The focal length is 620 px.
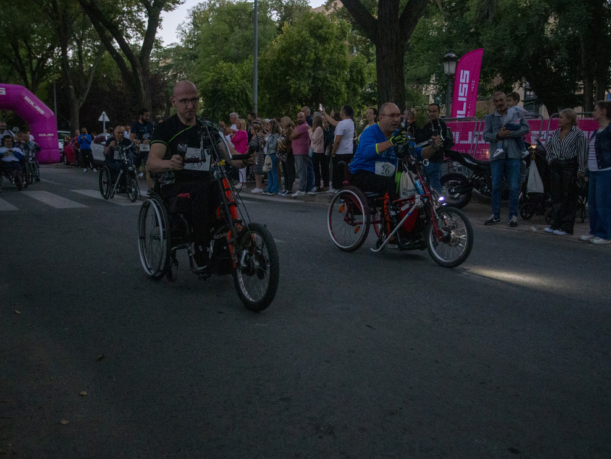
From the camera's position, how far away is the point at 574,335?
443 centimetres

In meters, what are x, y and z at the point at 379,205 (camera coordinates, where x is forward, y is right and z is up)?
(7.29, 0.87, 0.28)

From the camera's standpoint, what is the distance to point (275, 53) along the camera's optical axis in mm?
50860

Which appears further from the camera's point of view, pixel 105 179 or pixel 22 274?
pixel 105 179

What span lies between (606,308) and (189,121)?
3922mm

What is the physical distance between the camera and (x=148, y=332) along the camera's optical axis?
444 centimetres

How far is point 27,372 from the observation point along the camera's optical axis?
370 centimetres

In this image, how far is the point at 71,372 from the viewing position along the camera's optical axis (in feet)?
12.2

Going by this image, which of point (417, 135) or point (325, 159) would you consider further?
point (325, 159)

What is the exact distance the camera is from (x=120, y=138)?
46.0 feet

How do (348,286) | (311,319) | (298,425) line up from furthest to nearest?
(348,286) → (311,319) → (298,425)

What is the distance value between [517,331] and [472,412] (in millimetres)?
1508

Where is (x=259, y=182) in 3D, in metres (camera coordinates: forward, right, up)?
(16.68, -1.23, 1.26)

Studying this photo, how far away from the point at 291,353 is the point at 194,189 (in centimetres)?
198

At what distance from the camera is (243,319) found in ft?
15.5

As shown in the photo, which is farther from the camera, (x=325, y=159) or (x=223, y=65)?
(x=223, y=65)

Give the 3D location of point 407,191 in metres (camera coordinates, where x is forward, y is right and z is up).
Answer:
(6.98, 1.15, 0.43)

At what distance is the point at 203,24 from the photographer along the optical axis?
6990 cm

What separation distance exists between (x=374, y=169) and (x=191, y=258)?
2.64m

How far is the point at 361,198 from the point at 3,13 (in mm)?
43855

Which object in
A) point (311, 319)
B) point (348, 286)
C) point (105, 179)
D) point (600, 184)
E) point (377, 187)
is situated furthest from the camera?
point (105, 179)

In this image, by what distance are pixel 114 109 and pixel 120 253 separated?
56650mm

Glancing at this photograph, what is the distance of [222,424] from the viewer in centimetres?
302
